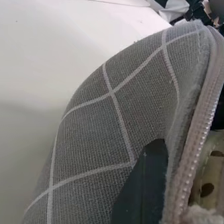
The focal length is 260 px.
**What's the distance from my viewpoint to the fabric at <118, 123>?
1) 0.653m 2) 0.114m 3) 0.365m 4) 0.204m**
2

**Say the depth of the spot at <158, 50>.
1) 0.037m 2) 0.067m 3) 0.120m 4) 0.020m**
3

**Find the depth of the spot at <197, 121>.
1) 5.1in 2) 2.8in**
2

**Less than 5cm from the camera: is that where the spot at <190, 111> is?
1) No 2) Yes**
1

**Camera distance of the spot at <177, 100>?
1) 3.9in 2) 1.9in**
1

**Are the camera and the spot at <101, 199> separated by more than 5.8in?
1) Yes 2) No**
2

